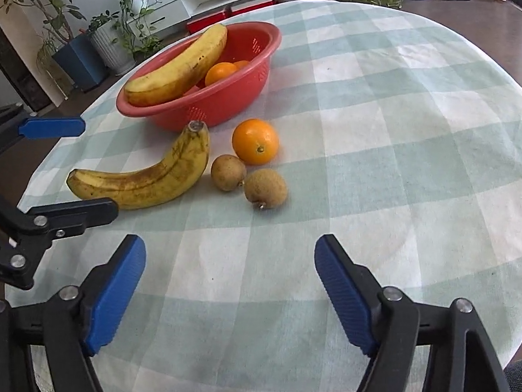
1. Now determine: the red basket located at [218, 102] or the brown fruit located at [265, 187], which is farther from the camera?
the red basket
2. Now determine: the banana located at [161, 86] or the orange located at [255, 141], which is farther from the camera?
the banana
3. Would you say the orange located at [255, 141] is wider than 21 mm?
yes
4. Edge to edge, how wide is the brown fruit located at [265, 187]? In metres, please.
~0.028 m
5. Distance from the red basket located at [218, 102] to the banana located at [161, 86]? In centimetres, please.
~6.8 cm
